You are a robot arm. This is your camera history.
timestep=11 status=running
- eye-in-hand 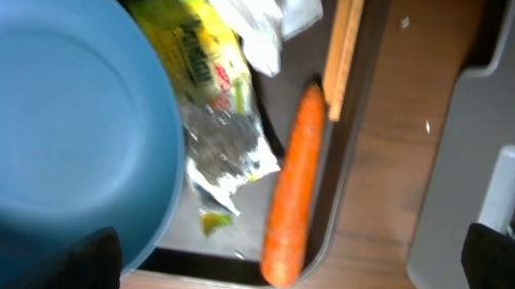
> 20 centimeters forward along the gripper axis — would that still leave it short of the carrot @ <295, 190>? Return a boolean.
false
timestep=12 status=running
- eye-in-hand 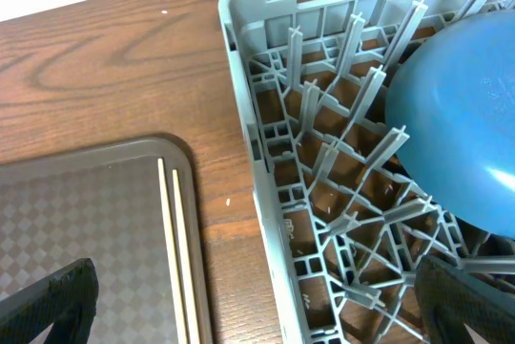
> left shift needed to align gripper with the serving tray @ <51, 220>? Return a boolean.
true
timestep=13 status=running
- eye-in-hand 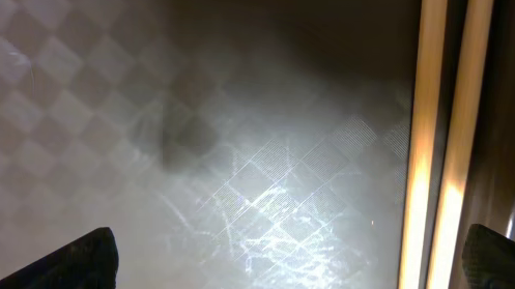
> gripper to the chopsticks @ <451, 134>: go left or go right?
right
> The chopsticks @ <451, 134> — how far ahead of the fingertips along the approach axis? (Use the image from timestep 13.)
approximately 2.9 centimeters
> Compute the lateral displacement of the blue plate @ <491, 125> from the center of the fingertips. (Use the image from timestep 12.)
15.9 centimeters right
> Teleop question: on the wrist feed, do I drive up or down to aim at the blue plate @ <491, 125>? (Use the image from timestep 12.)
up
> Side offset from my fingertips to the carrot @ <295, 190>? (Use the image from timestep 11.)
0.1 centimeters right
